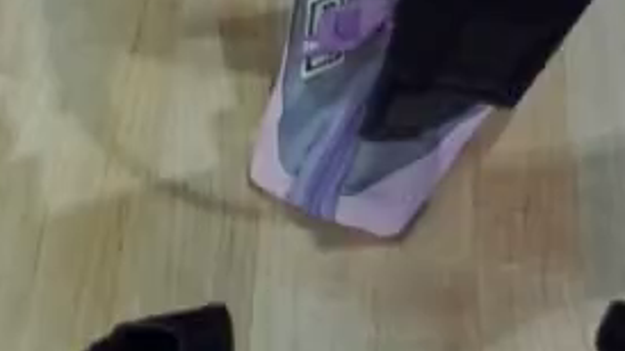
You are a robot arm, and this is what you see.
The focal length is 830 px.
the bag seen at (361, 158) distance from lens: 12.5 in
sensor-to-spot at (610, 185) distance: 14.9 in
the spot at (5, 144) distance from lens: 14.2 in
